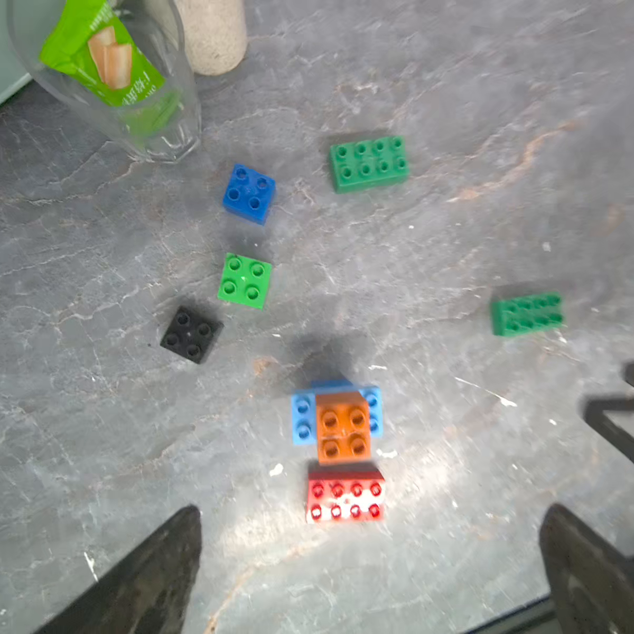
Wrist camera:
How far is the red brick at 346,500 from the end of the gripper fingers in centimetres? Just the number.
21.4
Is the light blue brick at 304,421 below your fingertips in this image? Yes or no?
no
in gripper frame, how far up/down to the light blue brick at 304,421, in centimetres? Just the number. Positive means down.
8.1
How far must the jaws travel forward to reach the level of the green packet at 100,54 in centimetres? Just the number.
19.4
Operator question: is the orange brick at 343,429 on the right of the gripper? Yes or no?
no
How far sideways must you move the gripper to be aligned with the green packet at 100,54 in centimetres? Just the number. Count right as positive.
-15.9
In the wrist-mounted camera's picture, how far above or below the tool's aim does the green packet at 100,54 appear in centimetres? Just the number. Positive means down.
-12.6
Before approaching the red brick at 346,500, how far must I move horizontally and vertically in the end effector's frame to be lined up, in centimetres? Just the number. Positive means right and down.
-1.7, 16.6
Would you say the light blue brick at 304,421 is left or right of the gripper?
left
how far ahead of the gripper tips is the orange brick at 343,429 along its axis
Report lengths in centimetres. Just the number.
10.0
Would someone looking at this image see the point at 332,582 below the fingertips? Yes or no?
yes
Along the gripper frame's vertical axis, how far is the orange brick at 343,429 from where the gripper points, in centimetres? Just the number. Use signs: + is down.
6.2
